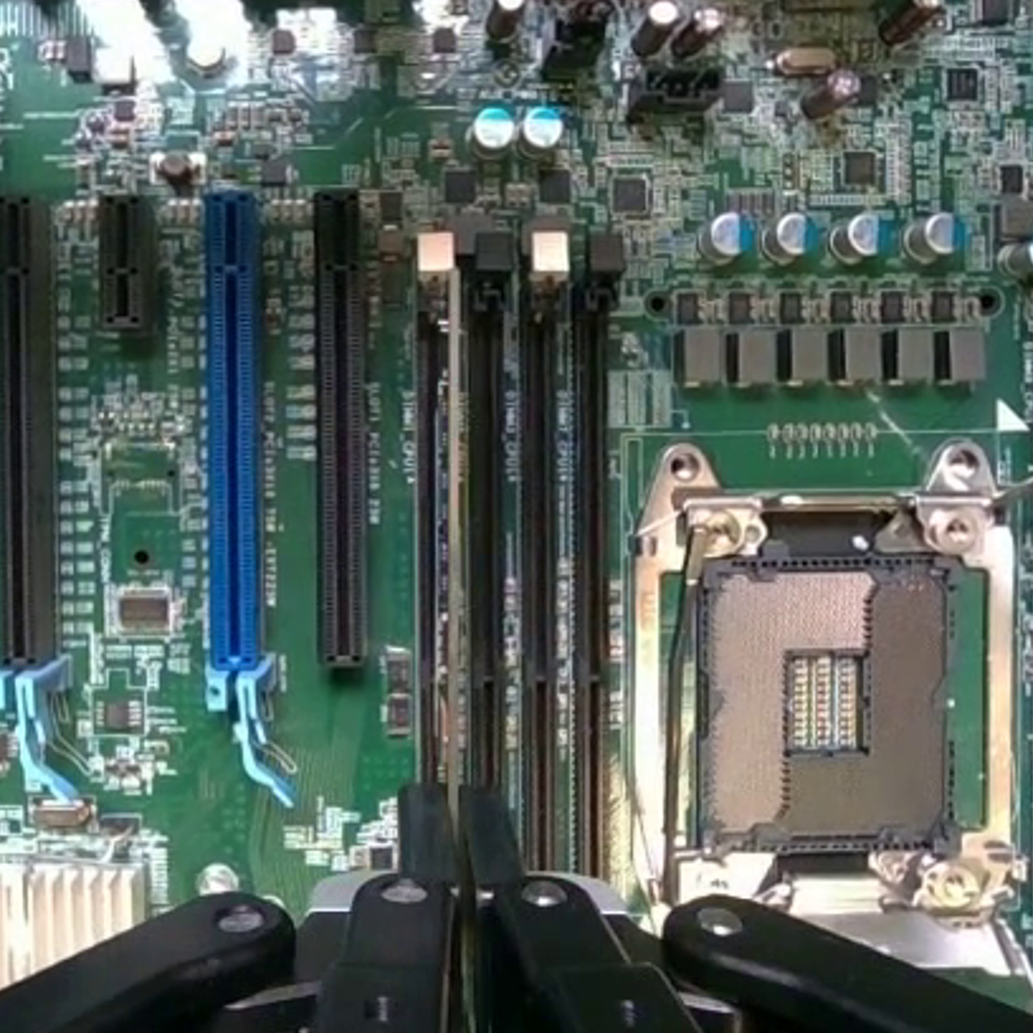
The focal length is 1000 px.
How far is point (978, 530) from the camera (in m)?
0.20
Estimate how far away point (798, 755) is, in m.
0.20
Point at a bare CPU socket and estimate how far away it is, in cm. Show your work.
Location: (826, 700)
Opposite edges: (825, 563), (825, 849)
Size in the image = 849 - 563 = 286 px
Physical size: about 5.7 cm
Distance = focal length * physical size / size in the image = 1000 * 5.7 / 286 = 19.9 cm
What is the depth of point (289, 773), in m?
0.20
